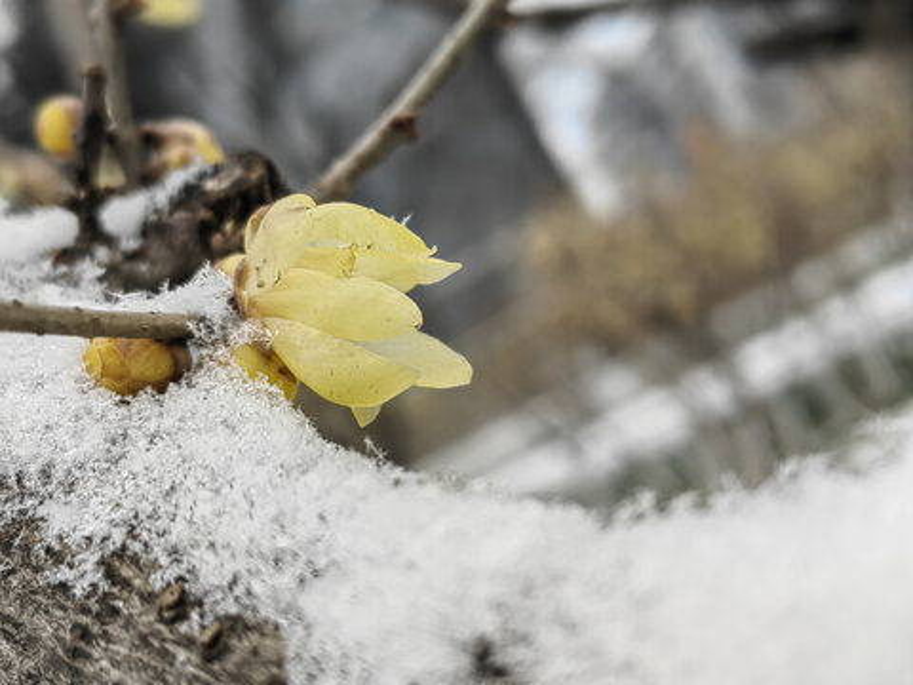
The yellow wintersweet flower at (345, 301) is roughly 2 cm across.
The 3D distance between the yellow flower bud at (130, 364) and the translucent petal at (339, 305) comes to 2 cm.
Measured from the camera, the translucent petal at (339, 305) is 11 cm away.
